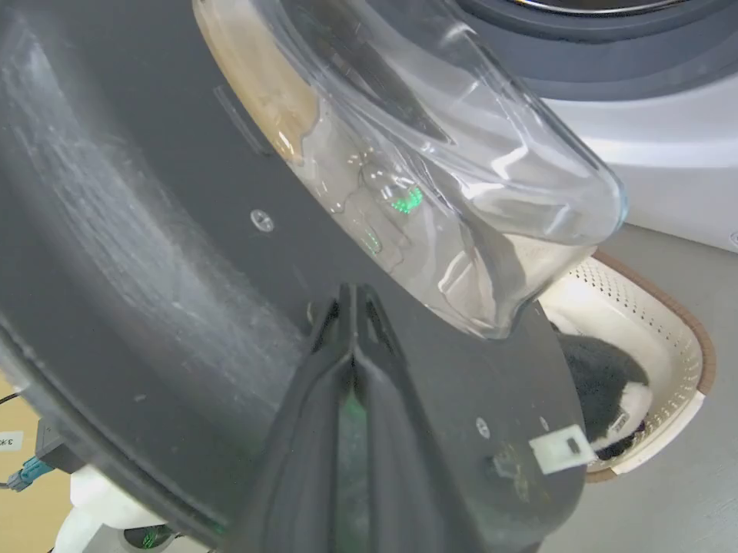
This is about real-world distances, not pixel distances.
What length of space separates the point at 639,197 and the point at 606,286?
0.421 ft

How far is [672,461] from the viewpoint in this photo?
0.486 metres

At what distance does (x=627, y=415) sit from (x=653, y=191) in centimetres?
25.0

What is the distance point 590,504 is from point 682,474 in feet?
0.387

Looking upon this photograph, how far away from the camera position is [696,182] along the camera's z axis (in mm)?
373

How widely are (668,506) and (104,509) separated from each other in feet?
2.006

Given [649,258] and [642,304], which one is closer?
[642,304]

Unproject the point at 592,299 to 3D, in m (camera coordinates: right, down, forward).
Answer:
(0.334, 0.035, 0.582)

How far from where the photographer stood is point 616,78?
312mm

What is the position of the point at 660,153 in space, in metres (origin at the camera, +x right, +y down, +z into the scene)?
(0.273, -0.116, 0.361)

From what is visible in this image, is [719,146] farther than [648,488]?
No

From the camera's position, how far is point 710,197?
38.9 centimetres

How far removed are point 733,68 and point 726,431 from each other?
0.432 metres

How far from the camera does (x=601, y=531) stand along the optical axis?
0.507m

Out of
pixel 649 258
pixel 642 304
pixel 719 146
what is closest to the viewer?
pixel 719 146

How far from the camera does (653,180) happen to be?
0.407 m

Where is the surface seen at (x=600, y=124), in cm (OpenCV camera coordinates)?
(22.5, -14.8, 37.4)

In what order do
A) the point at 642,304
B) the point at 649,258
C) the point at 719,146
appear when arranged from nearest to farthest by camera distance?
the point at 719,146, the point at 642,304, the point at 649,258

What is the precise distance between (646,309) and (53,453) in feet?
1.924

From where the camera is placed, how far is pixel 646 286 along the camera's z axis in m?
0.429

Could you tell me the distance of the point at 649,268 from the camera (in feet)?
1.785

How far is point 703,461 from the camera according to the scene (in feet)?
1.535
